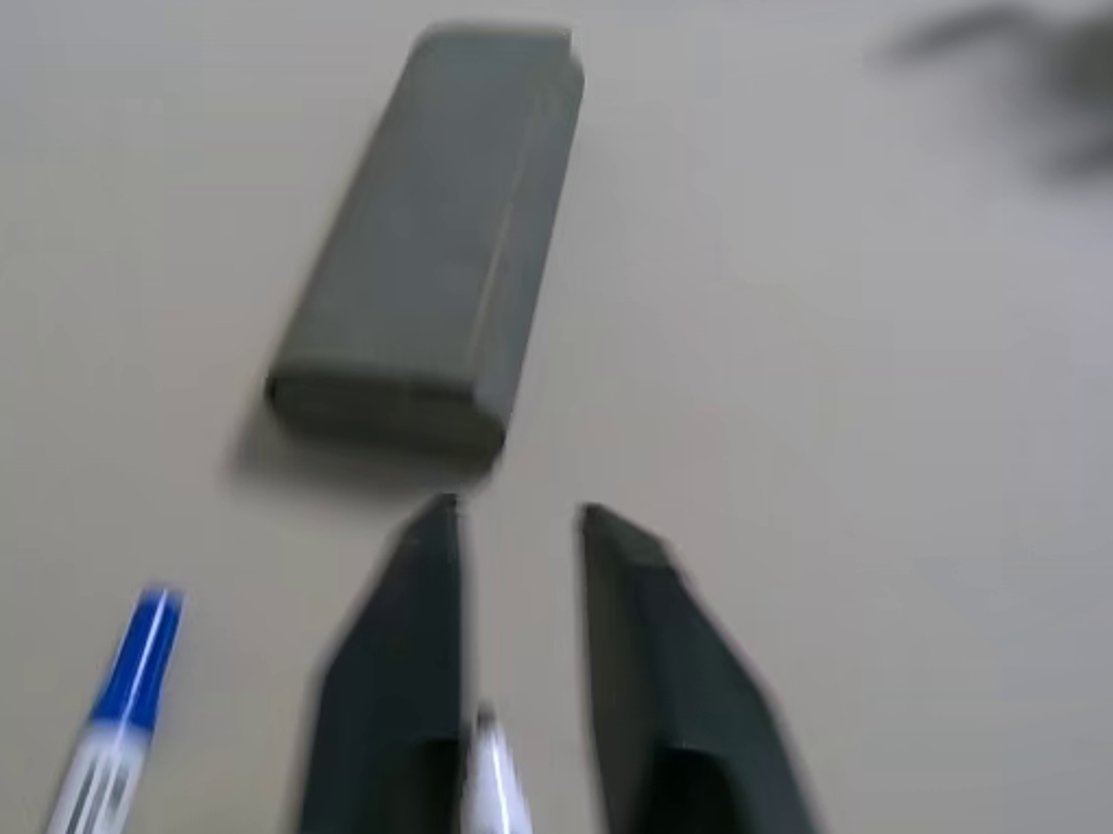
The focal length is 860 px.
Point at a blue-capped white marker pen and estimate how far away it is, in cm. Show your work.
Location: (97, 793)
Opposite edges: (60, 793), (127, 814)
Size in the image = √((127 − 60)² + (814 − 793)²) = 70 px
Physical size ≈ 1.5 cm
Depth = focal length × physical size / size in the image = 860 × 1.5 / 70 = 18.4 cm
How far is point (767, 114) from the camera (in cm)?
30.1
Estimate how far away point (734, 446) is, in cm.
21.9
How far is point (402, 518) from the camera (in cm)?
21.2
